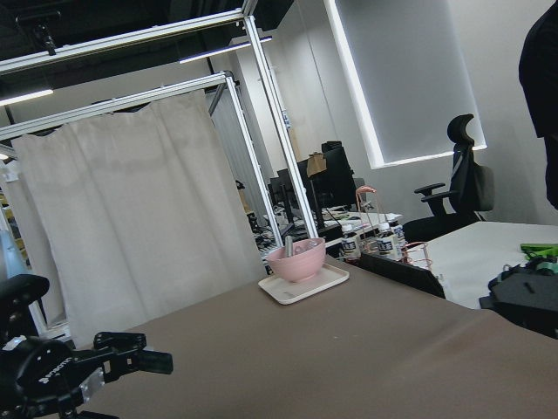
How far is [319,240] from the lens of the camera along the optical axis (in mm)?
1328

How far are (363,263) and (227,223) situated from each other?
94.4cm

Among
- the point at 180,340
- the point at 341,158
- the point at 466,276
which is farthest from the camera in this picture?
the point at 341,158

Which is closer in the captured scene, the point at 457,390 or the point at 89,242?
the point at 457,390

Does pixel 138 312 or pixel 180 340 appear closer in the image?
pixel 180 340

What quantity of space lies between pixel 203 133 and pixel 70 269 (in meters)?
0.88

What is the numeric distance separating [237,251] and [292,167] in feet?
2.28

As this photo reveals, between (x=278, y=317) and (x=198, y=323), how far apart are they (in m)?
0.29

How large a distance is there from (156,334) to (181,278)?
0.75m

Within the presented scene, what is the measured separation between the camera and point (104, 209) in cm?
187.3

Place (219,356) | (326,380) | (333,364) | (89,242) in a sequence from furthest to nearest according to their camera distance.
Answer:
1. (89,242)
2. (219,356)
3. (333,364)
4. (326,380)

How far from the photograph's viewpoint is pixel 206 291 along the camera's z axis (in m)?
1.97

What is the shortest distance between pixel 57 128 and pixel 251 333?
146.9cm

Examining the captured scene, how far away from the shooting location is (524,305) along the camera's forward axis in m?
0.67

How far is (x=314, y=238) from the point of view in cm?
135.2

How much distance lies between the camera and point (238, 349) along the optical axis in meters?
0.91

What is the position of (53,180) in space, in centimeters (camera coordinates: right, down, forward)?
(-104.1, -12.9, 185.1)

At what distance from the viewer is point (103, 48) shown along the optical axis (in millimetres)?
1281

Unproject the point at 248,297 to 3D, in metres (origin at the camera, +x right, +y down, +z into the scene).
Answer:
(-0.099, 0.283, 1.283)

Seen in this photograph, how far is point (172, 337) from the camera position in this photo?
3.721ft

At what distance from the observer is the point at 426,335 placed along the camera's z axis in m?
0.71

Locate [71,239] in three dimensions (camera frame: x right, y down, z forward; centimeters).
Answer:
(-94.8, 14.3, 183.6)

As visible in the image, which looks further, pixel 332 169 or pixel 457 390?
pixel 332 169
